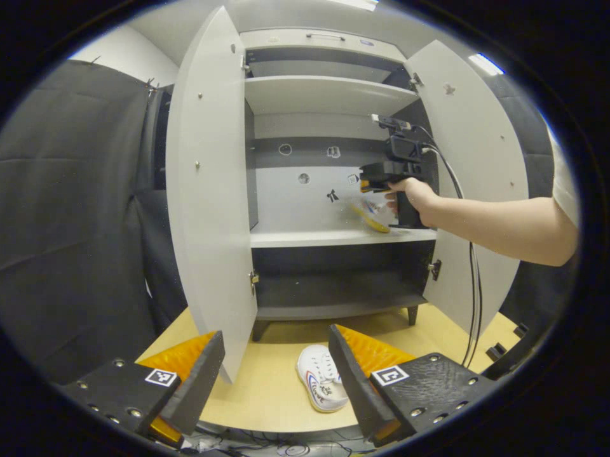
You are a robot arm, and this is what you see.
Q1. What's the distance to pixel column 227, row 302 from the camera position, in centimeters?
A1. 26.6 centimeters

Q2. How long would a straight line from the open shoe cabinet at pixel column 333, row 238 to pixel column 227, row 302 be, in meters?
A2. 0.270 meters

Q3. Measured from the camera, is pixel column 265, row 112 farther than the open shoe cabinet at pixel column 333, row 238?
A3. yes

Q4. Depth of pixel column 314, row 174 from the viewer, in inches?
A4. 25.0 inches

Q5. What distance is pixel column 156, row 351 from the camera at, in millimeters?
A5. 346 millimeters

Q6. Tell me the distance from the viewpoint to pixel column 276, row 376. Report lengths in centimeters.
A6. 33.7 centimeters

